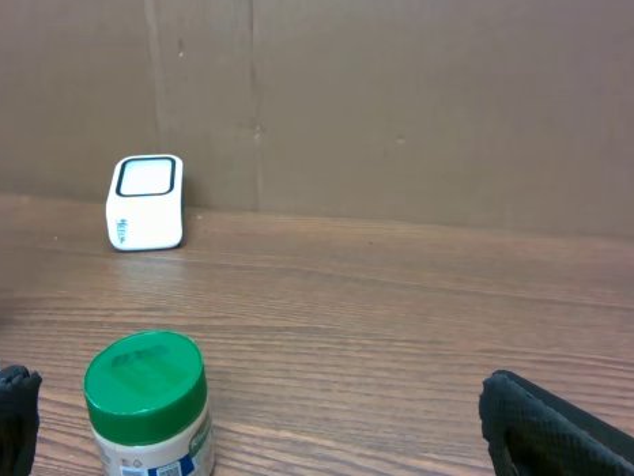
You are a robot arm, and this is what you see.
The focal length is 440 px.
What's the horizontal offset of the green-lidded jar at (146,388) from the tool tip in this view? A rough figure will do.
Left 7cm.
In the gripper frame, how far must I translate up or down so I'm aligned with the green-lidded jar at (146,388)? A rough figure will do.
Down 10cm.
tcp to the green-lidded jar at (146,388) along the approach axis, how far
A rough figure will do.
11cm.
